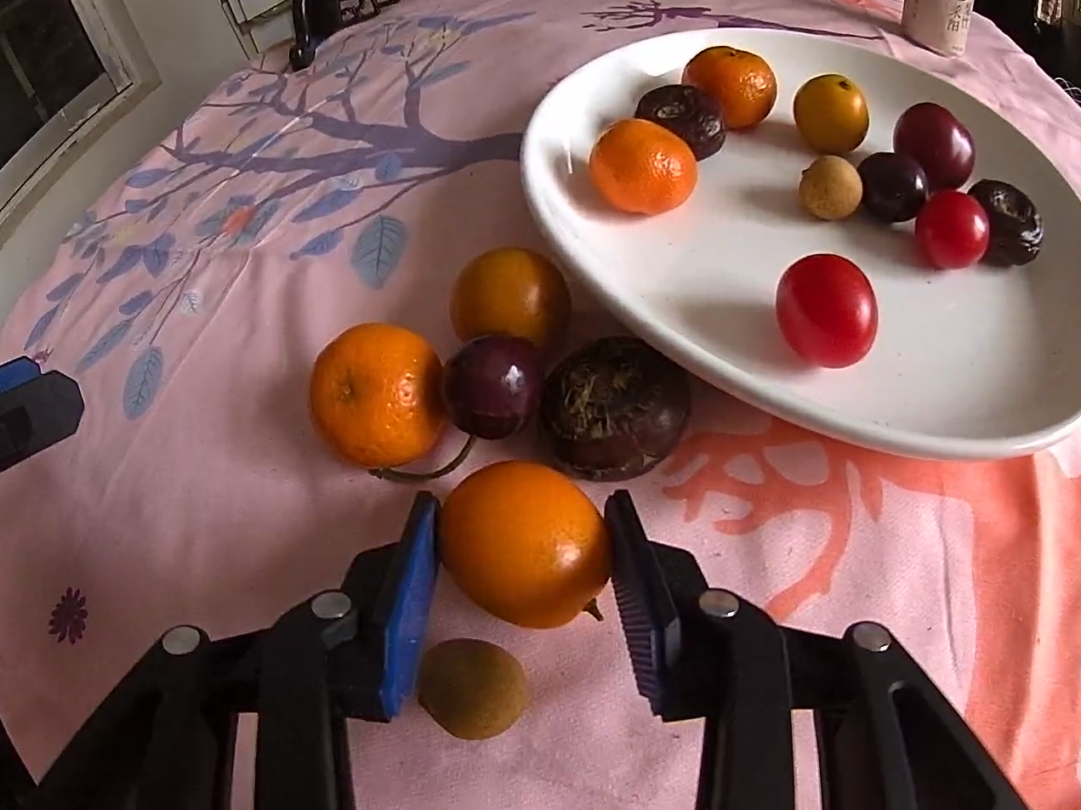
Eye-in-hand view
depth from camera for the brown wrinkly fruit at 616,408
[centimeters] Looks like 12.6 cm.
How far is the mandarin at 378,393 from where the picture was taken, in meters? 0.130 m from the camera.
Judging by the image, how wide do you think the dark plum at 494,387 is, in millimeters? Best guess: 24 mm.
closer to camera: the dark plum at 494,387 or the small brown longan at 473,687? The small brown longan, by the look of it.
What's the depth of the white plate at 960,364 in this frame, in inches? Looks like 5.0 in.
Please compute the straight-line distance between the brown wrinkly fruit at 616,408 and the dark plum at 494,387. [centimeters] Just about 3.0 cm.
